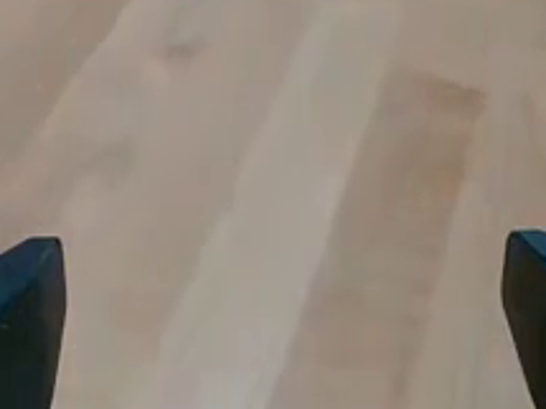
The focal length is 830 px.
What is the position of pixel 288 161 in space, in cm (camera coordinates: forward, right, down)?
(38.1, 0.6, -2.0)

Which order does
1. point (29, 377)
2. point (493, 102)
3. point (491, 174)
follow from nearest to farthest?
point (29, 377)
point (491, 174)
point (493, 102)

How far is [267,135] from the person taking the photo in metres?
0.39

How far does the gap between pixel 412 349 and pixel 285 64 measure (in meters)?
0.16

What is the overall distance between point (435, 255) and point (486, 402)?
66mm

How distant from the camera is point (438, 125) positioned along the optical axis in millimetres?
404

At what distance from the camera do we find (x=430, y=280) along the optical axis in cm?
35.3

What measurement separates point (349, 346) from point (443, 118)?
13.5 cm

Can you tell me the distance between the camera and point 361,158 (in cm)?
38.7

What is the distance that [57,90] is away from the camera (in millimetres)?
392

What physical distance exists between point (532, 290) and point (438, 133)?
307 millimetres

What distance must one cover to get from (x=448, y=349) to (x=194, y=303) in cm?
10.2

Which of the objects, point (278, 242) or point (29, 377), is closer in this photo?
point (29, 377)

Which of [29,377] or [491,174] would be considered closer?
[29,377]

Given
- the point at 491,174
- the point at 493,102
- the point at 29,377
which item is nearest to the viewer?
the point at 29,377

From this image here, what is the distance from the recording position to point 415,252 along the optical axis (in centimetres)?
36.0

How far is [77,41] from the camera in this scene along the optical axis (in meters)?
0.41

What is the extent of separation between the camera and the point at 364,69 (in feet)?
1.38

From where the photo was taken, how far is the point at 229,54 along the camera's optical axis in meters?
0.42

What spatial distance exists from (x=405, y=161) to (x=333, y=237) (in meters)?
0.06

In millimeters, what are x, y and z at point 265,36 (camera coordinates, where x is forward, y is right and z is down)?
(428, -4, -88)

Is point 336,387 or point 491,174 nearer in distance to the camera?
point 336,387

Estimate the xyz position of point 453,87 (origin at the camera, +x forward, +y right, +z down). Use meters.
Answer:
(0.421, 0.090, -0.059)
